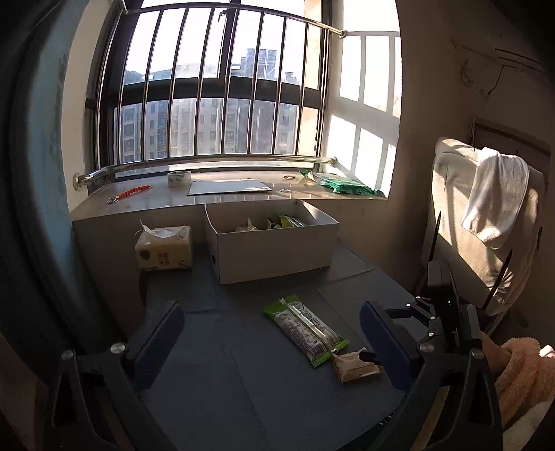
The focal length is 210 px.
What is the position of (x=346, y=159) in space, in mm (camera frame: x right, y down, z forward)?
(384, -427, 1024)

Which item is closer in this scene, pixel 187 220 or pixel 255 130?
pixel 187 220

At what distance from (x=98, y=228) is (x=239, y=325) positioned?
48.2cm

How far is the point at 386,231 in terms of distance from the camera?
890mm

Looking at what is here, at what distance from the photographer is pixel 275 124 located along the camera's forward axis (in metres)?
0.932

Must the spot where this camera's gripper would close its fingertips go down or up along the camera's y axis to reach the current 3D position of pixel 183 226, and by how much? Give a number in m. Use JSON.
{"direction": "up", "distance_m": 0.075}

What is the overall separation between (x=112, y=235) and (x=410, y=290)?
5.563 feet

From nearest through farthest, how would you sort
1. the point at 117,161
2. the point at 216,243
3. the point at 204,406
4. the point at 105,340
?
the point at 204,406
the point at 216,243
the point at 105,340
the point at 117,161

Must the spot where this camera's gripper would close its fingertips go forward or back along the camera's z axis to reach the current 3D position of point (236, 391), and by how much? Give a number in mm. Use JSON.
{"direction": "forward", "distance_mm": 101}

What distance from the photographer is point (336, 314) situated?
0.382 metres

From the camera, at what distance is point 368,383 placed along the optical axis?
0.243 m

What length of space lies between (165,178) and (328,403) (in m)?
1.028

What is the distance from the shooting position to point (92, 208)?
494 millimetres

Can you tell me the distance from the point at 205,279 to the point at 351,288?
1.084 feet

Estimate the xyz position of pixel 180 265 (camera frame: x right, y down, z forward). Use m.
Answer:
(-0.216, 0.057, 0.459)

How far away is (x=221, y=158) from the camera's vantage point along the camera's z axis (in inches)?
36.14

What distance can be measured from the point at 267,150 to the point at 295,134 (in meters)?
0.169

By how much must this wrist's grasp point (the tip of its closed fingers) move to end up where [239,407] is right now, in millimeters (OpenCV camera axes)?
(-43, 180, 79)

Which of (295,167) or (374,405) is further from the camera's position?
(295,167)

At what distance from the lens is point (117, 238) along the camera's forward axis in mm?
485

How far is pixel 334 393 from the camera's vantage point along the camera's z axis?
0.233m

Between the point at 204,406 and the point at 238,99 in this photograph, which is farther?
the point at 238,99

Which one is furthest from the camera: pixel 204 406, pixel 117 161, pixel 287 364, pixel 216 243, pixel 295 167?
pixel 295 167

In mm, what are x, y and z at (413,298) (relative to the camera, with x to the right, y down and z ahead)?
(337, 140, 418)

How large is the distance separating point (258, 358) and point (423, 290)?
4.732 ft

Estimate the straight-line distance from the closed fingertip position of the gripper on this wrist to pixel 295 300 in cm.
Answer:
28.1

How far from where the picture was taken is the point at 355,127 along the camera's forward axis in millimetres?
909
